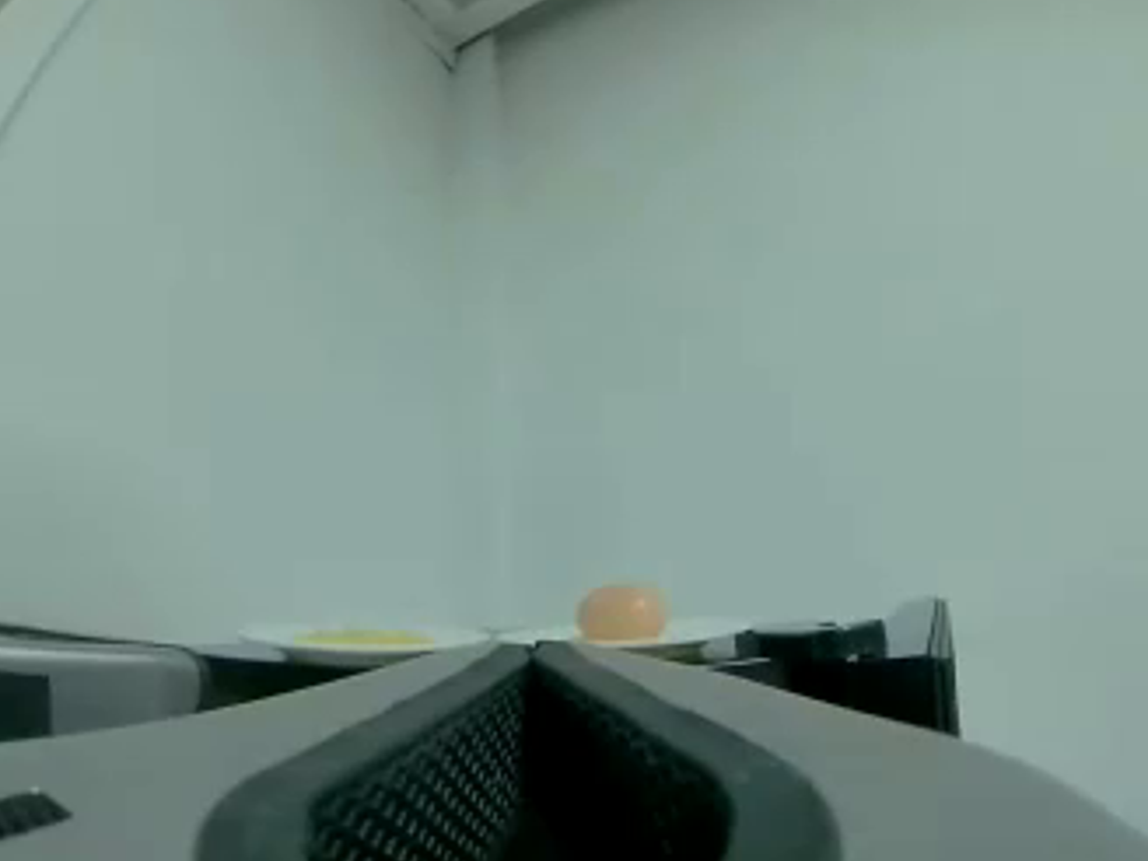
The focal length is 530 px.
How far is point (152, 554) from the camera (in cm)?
57.7
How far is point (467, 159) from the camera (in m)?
1.423
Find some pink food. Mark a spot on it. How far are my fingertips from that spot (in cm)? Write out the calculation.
Where the fingertips would meet: pixel (514, 631), depth: about 10.7 cm
Pink food: pixel (624, 610), depth: about 30.8 cm
Forward = object depth - fingertip depth = 30.8 - 10.7 = 20.1 cm
Right of the fingertips: about 5.5 cm
Down from the fingertips: about 8.7 cm
Straight-line distance = sqrt(forward^2 + right^2 + down^2) = sqrt(20.1^2 + 5.5^2 + 8.7^2) = 22.6 cm
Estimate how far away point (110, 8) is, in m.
0.611
